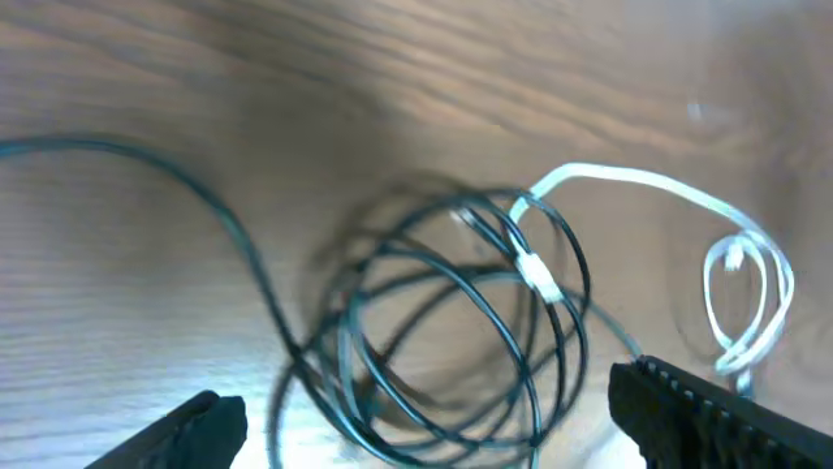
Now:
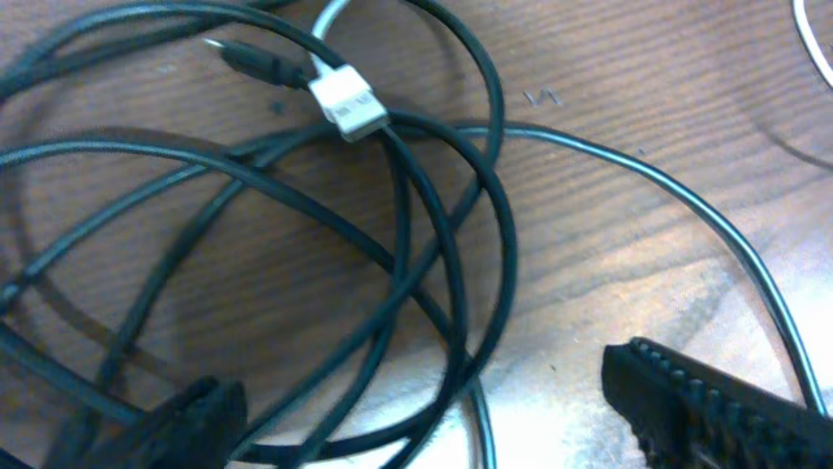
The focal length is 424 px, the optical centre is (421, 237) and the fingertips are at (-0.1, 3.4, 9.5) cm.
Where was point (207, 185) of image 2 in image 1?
[438, 283]
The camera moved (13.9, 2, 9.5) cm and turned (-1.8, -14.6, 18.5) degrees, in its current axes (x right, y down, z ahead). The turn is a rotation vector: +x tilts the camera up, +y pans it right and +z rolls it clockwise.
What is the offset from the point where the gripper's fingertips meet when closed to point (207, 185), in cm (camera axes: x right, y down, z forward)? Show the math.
In image 1: (438, 283)
Lens distortion: small
With the camera's turn undone = (438, 283) rotated by (1.8, 14.6, -18.5) degrees = (560, 246)
Shift in x = 560 − 207 = 353 px
Pixels from centre = 560 − 421 = 139 px
Depth = (focal length × move right − pixels from centre × move ahead) ÷ shift = (424 × 13.9 − 139 × 9.5) ÷ 353 = (5893.6 − 1320.5) ÷ 353 = 4573.1 ÷ 353 = 13.0 cm
Right of the camera = (x − centre x) × depth ÷ focal length = (207 − 421) × 13.0 ÷ 424 = -6.6 cm
Down from the camera = (y − centre y) × depth ÷ focal length = (185 − 237) × 13.0 ÷ 424 = -1.6 cm
From the fingertips = (right, down, depth) − fingertips = (-6.6, -1.6, 13.0) − (-0.1, 3.4, 9.5) = (-6.5, -5.0, 3.5) cm
Between the fingers? no
